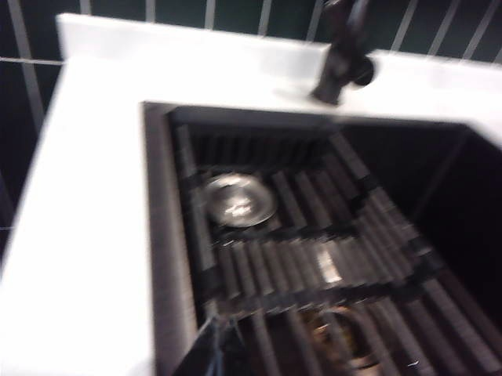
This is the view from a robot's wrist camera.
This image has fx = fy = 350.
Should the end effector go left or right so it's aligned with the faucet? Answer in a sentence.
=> Relative to the end effector, the faucet falls on the right.
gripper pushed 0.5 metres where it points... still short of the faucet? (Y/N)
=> N.
